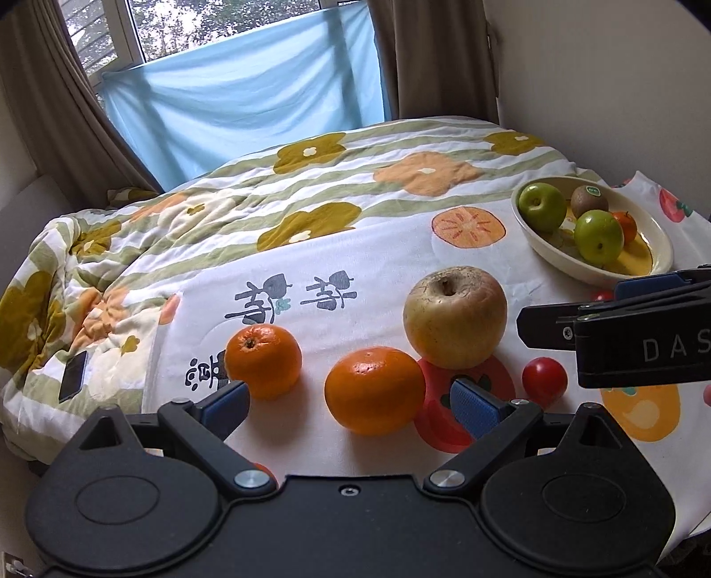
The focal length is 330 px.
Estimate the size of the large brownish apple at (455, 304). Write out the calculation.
True size ≈ 7.0 cm
Edge pixels: (455, 266), (455, 369)
Size in the image = 369 − 266 = 103 px
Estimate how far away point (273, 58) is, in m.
1.142
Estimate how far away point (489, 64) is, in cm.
106.9
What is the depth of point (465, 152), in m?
0.908
